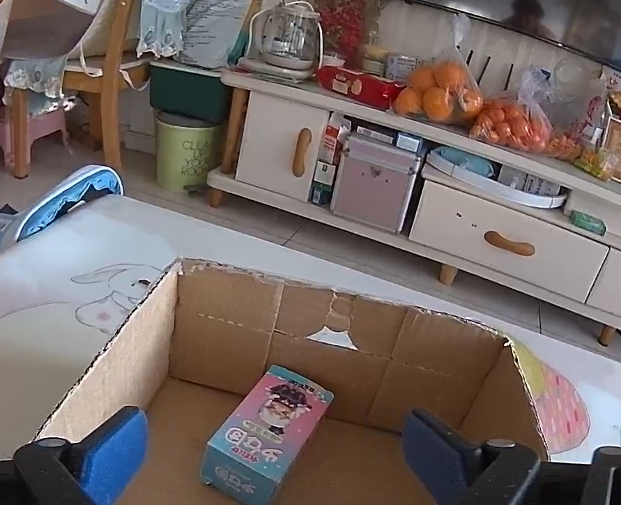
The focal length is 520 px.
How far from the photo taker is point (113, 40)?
4.252 ft

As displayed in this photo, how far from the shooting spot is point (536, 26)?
1.25 meters

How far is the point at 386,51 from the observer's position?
54.05 inches

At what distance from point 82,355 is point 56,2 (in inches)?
48.80

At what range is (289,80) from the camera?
1362mm

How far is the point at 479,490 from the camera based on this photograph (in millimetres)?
74

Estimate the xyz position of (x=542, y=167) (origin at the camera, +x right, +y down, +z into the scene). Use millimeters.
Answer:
(569, -215, 1168)

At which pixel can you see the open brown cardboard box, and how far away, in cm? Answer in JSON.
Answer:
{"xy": [458, 369], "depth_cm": 29.1}

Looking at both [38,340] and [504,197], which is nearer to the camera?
[38,340]

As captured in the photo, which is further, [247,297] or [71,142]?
[71,142]

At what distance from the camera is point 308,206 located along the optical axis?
1.43m

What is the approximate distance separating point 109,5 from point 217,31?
1.246 ft

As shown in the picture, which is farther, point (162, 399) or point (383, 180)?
point (383, 180)

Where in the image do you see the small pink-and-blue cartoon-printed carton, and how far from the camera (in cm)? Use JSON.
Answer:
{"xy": [267, 439], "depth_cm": 27.0}

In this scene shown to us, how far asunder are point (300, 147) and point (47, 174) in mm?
884

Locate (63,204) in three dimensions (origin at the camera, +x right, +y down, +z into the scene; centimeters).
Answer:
(-27.9, -5.9, 53.9)

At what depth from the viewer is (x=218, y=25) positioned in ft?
5.00

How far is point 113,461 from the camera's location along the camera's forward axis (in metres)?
0.10

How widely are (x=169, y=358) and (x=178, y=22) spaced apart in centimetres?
140.4
